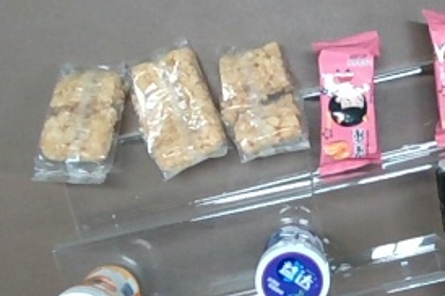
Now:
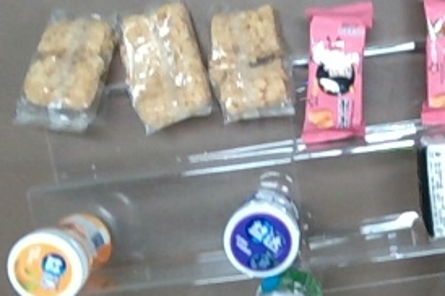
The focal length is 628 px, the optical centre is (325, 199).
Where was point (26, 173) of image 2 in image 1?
[47, 227]
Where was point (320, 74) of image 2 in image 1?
[333, 106]
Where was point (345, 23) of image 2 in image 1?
[353, 55]
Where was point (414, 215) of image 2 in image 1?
[437, 237]
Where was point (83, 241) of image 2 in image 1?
[114, 294]
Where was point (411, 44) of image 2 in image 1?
[418, 68]
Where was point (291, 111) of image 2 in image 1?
[306, 145]
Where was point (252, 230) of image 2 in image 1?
[283, 270]
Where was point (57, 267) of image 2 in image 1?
out of view
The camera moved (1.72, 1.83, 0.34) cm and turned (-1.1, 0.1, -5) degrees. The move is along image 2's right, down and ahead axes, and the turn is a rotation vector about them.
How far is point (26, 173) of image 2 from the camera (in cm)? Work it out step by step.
Same point in image 1: (47, 227)
Lens distortion: small
With the camera's turn undone = (47, 227) rotated by (1.1, -0.1, 5) degrees = (45, 191)
Parallax in x = 45 − 26 = 19 px
Pixels from centre = 45 − 325 = -280 px
Depth = (focal length × move right − pixels from centre × move ahead) ÷ parallax = (628 × 1.72 − (-280) × 0.34) ÷ 19 = (1080.16 − (-95.2)) ÷ 19 = 1175.36 ÷ 19 = 61.9 cm
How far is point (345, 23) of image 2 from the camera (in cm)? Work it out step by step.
Same point in image 1: (353, 55)
Lens distortion: small
With the camera's turn undone = (353, 55) rotated by (1.1, -0.1, 5) degrees = (365, 45)
Parallax in y = 45 − 23 = 22 px
Pixels from centre = 45 − 199 = -154 px
Depth = (focal length × move down − pixels from centre × move ahead) ÷ parallax = (628 × 1.83 − (-154) × 0.34) ÷ 22 = (1149.24 − (-52.36)) ÷ 22 = 1201.6 ÷ 22 = 54.6 cm
